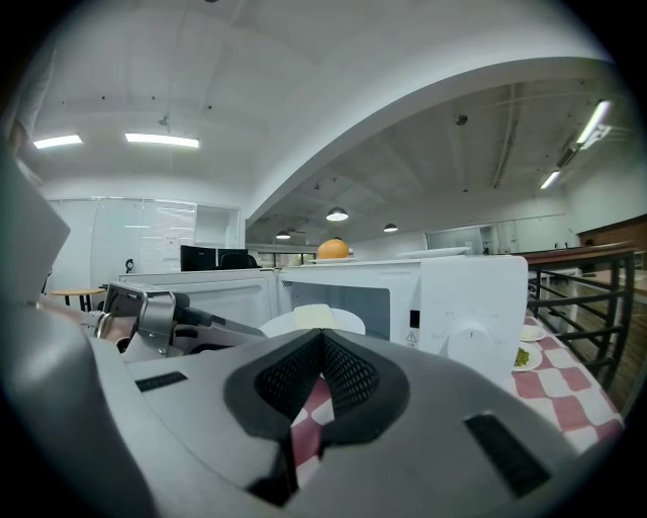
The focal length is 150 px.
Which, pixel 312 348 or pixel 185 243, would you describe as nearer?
pixel 312 348

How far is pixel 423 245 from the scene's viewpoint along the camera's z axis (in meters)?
4.695

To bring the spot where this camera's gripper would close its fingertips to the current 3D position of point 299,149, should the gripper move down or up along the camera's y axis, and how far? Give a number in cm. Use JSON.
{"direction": "up", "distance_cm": 140.4}

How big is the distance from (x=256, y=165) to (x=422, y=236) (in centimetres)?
535.3

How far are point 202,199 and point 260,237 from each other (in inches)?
103.25

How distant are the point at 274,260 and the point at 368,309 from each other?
589.9 centimetres

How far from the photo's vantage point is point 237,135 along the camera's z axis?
7.356 feet

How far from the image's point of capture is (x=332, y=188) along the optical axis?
397.8cm

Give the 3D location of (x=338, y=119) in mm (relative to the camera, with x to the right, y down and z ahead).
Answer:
(135, -1327, 1179)

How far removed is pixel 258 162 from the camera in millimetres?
2821

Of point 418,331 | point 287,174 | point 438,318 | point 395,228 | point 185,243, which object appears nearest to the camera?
point 438,318

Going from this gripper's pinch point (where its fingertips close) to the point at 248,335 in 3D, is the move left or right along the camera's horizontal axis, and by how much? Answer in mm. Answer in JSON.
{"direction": "left", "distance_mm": 77}

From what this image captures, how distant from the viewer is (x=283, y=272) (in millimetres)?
370

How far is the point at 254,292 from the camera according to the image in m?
0.345

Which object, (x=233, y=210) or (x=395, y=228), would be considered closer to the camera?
(x=233, y=210)

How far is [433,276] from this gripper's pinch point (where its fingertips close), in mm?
114

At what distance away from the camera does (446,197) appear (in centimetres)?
380.3

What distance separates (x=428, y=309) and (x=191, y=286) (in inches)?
14.89

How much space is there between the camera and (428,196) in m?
4.187

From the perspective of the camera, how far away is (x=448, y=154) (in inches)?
91.53

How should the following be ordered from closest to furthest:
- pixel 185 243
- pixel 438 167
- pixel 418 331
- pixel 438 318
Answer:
pixel 438 318
pixel 418 331
pixel 185 243
pixel 438 167

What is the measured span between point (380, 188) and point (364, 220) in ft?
5.805

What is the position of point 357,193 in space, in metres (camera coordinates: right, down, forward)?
(0.978, -1.877, 4.266)

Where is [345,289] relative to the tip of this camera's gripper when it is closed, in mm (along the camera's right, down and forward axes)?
(84, 66, 443)

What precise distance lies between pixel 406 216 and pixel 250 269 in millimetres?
5501

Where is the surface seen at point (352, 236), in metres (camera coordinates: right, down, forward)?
(1.125, -0.844, 6.021)

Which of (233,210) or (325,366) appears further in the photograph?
(233,210)
